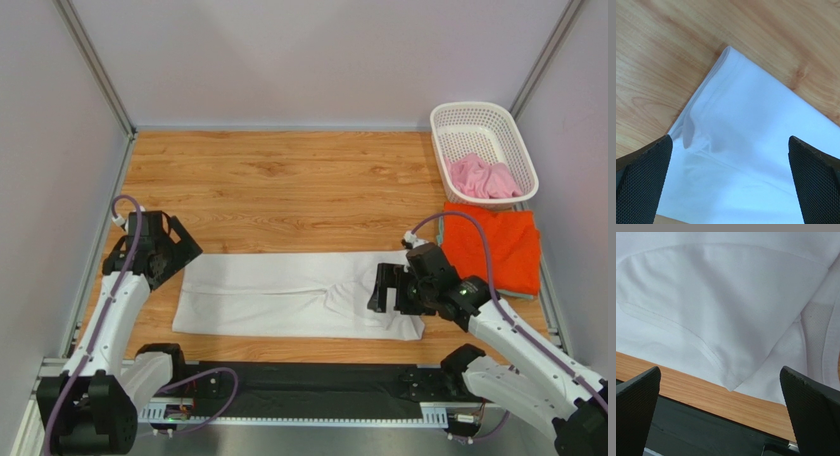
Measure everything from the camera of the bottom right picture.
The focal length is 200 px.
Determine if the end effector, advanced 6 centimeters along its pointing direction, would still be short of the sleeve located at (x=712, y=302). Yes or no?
Yes

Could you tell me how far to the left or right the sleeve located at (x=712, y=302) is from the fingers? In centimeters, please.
0.9 centimeters to the left or so.

